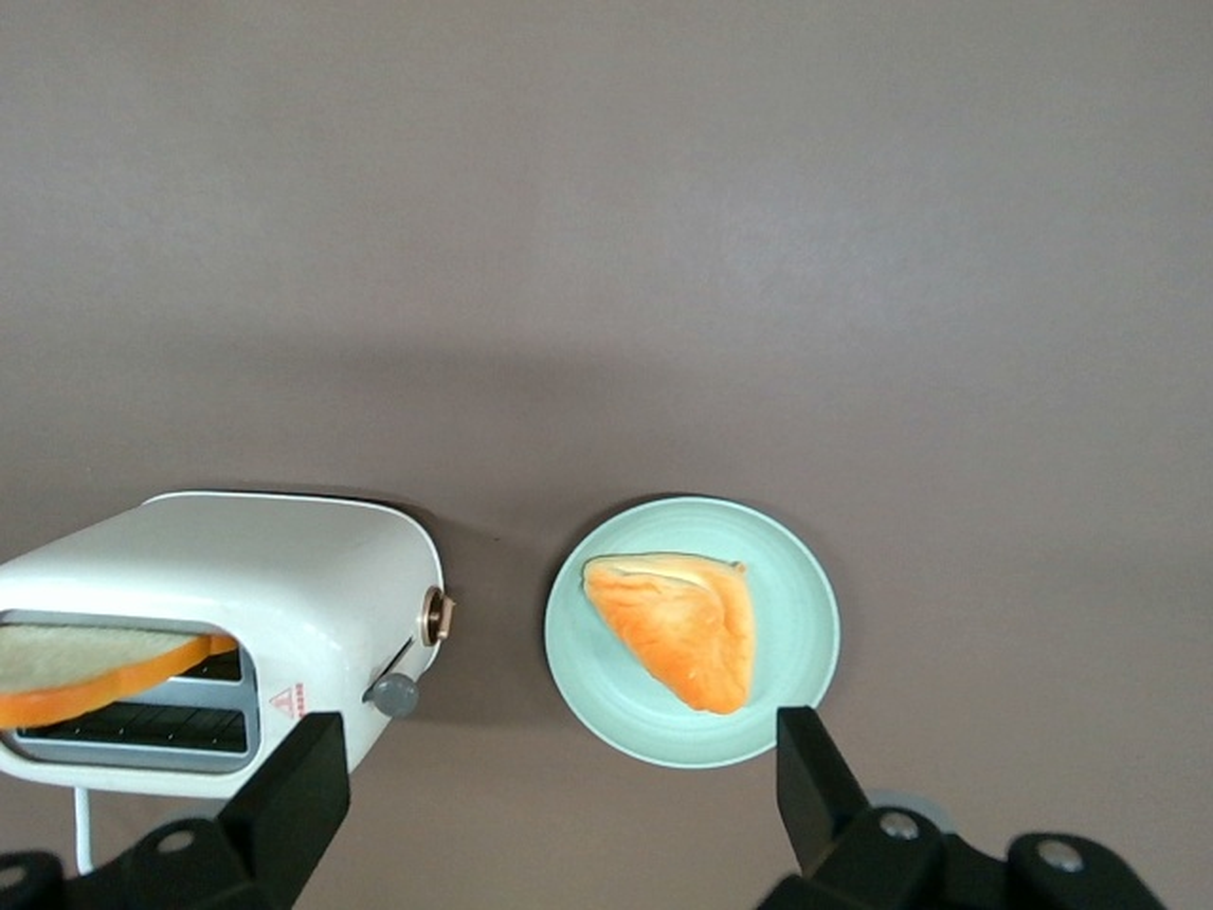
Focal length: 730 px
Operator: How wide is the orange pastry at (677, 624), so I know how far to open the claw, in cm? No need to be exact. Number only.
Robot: 9
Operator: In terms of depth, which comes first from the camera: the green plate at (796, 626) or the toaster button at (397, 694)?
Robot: toaster button
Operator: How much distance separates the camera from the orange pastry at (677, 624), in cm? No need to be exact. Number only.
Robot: 47
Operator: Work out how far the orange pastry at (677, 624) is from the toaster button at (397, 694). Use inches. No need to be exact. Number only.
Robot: 7
